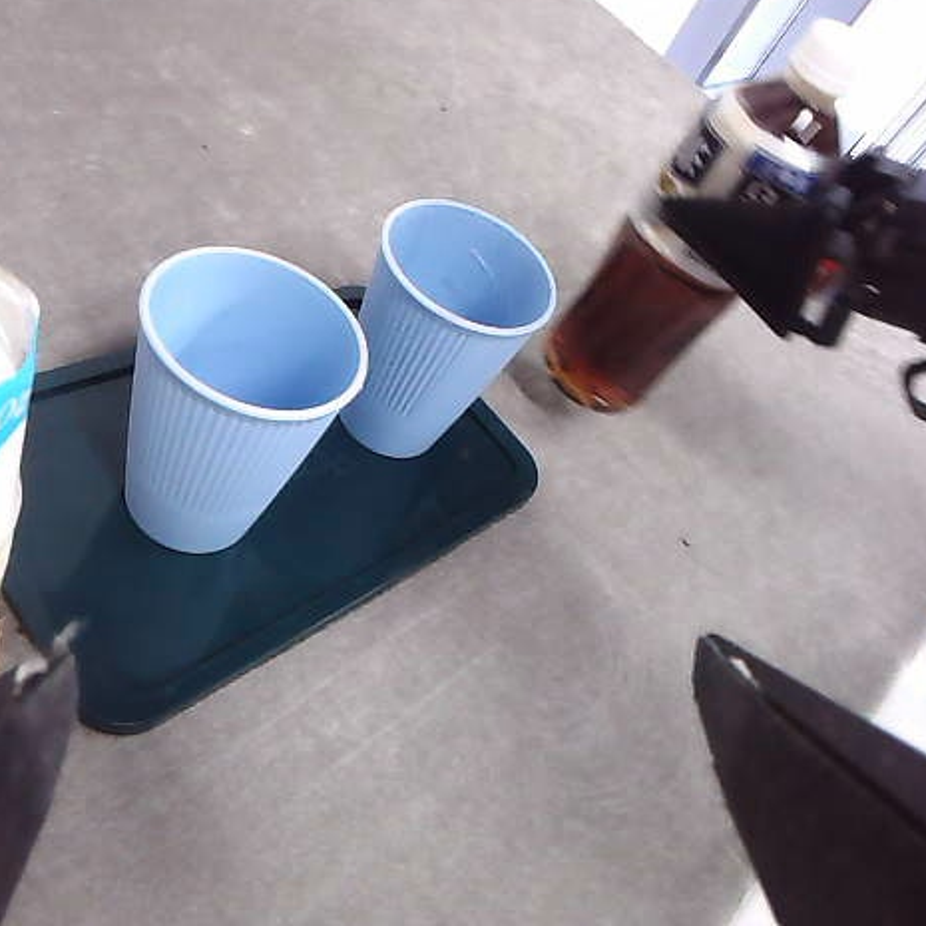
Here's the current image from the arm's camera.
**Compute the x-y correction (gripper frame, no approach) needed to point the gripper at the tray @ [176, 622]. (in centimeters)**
Shift 8.6cm to the left and 12.2cm down.

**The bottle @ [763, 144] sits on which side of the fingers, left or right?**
Right, that's it.

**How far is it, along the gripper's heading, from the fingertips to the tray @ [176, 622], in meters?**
Still 0.212m.

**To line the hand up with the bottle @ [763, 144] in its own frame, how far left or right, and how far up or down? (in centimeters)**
You'd move 16.5cm to the right and 5.7cm up.

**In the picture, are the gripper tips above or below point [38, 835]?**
The gripper tips appear above point [38, 835] in the picture.

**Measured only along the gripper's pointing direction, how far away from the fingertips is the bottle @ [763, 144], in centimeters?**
31.8cm from the fingertips.

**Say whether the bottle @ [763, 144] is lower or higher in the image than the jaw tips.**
The bottle @ [763, 144] is higher in the image.

